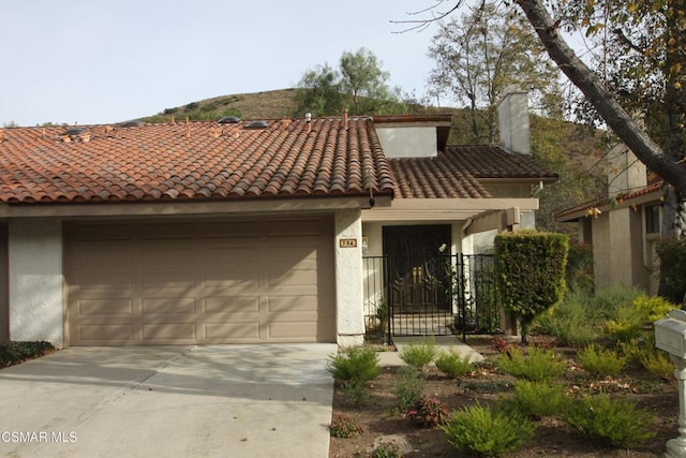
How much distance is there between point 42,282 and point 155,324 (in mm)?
2171

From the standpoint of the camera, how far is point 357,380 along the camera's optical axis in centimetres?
720

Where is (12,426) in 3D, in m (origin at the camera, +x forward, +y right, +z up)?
(6.20, -3.50, -2.09)

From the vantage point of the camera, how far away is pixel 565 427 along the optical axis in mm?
5758

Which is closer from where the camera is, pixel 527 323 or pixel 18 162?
pixel 527 323

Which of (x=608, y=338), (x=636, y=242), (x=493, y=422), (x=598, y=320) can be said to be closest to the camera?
(x=493, y=422)

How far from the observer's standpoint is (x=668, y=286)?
1412cm

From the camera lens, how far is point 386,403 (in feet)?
22.4

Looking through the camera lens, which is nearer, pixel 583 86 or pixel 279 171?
pixel 583 86

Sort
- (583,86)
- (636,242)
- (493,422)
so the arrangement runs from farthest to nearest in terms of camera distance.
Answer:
(636,242) → (583,86) → (493,422)

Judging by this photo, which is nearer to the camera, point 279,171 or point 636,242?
point 279,171

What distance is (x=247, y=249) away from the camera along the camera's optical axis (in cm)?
1095

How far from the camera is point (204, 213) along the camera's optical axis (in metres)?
10.2

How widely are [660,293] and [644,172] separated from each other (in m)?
7.01

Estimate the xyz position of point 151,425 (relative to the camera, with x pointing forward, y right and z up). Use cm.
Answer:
(612, -200, -206)

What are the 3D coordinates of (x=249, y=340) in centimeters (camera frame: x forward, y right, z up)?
(1084, -174, -207)

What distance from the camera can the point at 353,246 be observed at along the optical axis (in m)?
10.5

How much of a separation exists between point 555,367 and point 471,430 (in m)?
2.56

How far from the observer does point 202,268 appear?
35.8 ft

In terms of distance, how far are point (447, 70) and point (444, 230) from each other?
17.9m

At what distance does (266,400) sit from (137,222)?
5.47m

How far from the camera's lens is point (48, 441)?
18.8ft

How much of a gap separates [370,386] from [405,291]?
24.8ft
